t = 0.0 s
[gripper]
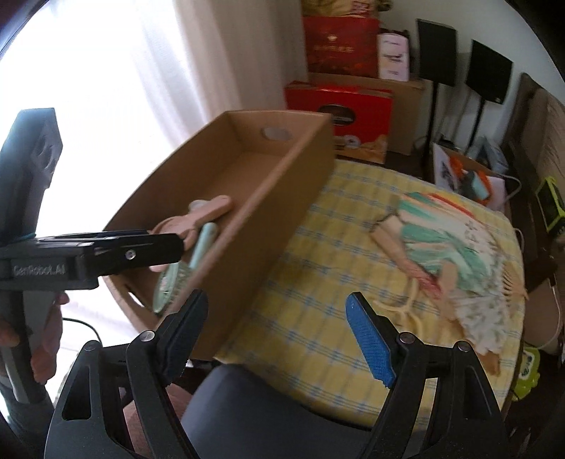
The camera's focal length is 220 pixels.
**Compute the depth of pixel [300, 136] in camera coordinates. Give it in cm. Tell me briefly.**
Close to 37.2 centimetres.

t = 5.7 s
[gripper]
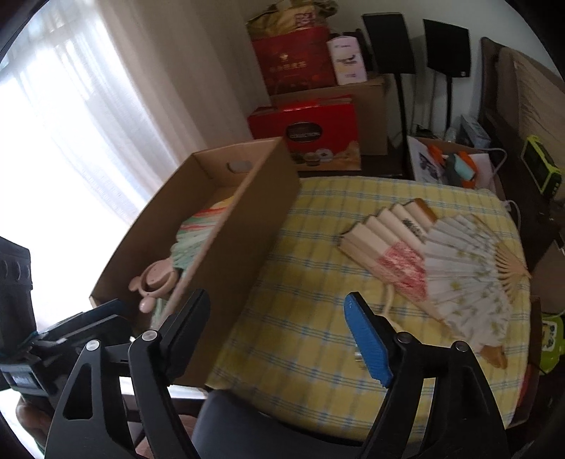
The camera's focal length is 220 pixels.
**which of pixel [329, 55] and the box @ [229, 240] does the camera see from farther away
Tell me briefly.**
Pixel [329, 55], by depth.

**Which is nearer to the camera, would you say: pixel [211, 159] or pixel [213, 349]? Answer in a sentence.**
That's pixel [213, 349].

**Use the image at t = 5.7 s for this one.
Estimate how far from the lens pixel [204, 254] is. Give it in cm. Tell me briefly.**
About 22.4 centimetres.

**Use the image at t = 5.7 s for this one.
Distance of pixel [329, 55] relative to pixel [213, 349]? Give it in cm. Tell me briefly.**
Just about 76.5 centimetres.

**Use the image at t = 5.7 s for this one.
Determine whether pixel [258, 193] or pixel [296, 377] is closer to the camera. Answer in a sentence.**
I'd say pixel [296, 377].

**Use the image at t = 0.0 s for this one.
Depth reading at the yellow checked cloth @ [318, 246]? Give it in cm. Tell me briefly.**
Estimated at 30.3 centimetres.

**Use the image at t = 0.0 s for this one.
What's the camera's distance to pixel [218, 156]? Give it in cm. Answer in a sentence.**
I'd say 43.1 centimetres.

